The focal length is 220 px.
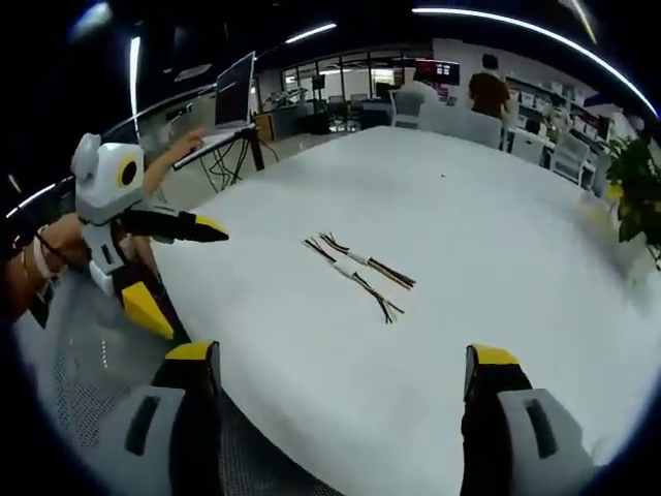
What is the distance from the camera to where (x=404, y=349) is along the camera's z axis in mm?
193

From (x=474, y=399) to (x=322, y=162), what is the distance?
2.108ft

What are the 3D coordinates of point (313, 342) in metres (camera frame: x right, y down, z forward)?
(-0.026, 0.094, 0.209)

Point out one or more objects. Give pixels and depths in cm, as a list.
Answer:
- laptop (233,95): 51.0 cm

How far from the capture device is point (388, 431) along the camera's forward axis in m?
0.135

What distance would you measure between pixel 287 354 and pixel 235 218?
31.9cm

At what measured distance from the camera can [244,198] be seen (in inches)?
19.03

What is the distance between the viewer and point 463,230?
12.49 inches

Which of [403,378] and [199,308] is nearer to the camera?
[403,378]

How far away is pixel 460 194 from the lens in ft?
1.340

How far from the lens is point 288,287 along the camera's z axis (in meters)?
0.266

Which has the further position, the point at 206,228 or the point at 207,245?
the point at 207,245

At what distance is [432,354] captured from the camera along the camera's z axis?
7.23 inches

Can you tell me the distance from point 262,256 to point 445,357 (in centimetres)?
27.6

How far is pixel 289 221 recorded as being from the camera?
37.8 centimetres

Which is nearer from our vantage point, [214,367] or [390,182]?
[214,367]

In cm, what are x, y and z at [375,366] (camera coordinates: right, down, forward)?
(3.4, 10.9, 18.4)

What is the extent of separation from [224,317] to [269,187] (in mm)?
368
